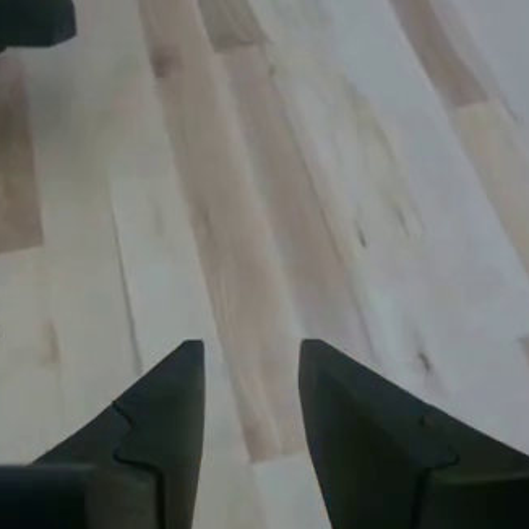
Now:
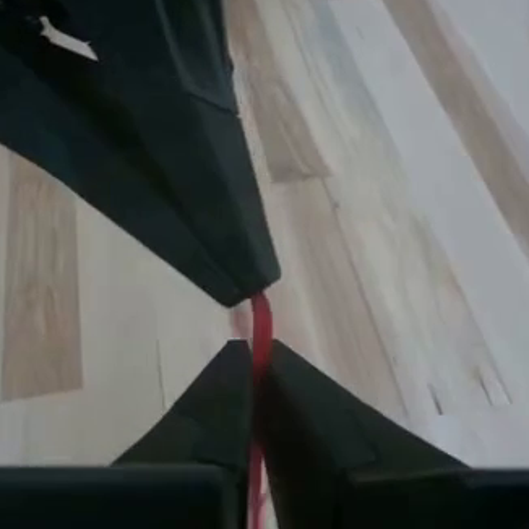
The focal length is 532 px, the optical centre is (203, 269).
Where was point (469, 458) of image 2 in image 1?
[387, 279]
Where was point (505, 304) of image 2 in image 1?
[424, 150]
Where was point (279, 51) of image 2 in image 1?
out of view
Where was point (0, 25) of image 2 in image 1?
moved
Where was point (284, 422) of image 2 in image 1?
on the gripper
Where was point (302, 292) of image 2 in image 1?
[242, 150]
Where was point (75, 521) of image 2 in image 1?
on the gripper
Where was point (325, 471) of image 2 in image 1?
on the gripper
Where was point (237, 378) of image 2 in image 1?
on the gripper
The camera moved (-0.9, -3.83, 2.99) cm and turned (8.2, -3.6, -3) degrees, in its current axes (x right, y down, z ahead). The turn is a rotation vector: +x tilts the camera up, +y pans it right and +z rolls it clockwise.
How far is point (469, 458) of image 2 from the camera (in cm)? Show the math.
In image 1: (387, 279)
Lens distortion: small
Without the rotation = (387, 279) rotated by (-8.2, 3.6, 3) degrees = (426, 368)
Shift in y = 368 - 458 = -90 px
Pixels from centre = 368 - 269 = 99 px
Depth = (focal length * move down - pixels from centre * move ahead) / shift = (532 * (-3.83) - 99 * 2.99) / (-90) = (-2037.56 - 296.01) / (-90) = -2333.57 / (-90) = 25.9 cm
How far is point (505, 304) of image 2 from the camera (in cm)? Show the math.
In image 1: (424, 150)
Lens distortion: small
Without the rotation = (424, 150) rotated by (-8.2, 3.6, 3) degrees = (463, 238)
Shift in y = 238 - 304 = -66 px
Pixels from centre = 238 - 269 = -31 px
Depth = (focal length * move down - pixels from centre * move ahead) / shift = (532 * (-3.83) - (-31) * 2.99) / (-66) = (-2037.56 - (-92.69)) / (-66) = -1944.87 / (-66) = 29.5 cm
